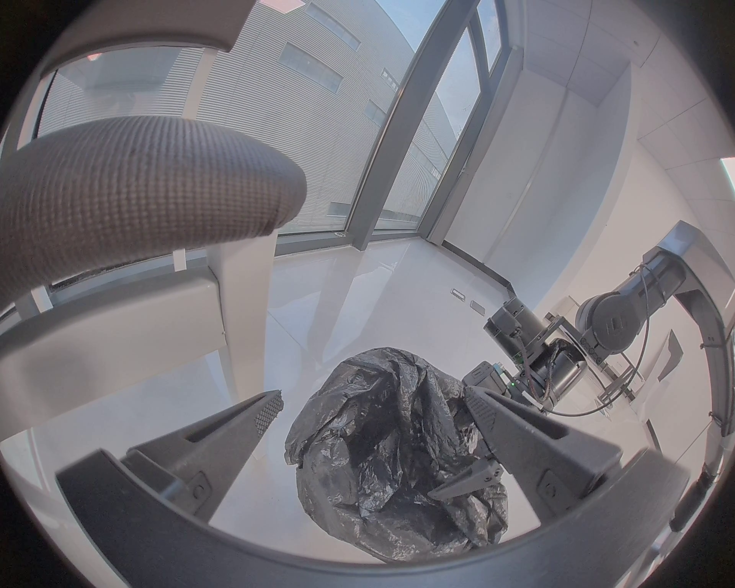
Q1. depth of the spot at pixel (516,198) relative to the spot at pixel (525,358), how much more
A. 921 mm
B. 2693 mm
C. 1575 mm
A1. C

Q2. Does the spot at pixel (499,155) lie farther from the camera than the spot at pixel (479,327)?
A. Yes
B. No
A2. A

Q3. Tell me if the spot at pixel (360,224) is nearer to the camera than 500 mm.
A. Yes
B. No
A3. B

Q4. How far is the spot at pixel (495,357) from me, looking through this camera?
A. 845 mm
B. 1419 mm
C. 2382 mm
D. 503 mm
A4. A

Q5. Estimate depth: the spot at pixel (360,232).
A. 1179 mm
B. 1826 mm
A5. A

